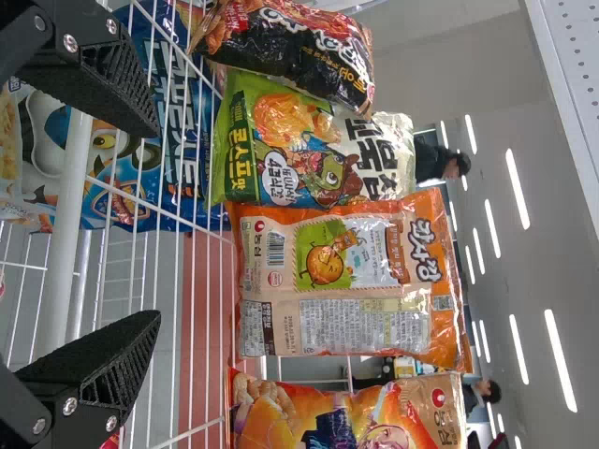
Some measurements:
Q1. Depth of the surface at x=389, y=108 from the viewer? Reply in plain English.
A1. From where the picture was taken, the surface at x=389, y=108 is about 2.183 m away.

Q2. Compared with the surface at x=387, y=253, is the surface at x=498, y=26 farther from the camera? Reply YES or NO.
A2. YES

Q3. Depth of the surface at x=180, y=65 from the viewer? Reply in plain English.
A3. The camera is separated from the surface at x=180, y=65 by 0.412 m.

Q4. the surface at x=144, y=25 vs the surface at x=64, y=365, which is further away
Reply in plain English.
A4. Ranking the surface at x=144, y=25 and the surface at x=64, y=365 by depth, the farther comes out as the surface at x=144, y=25.

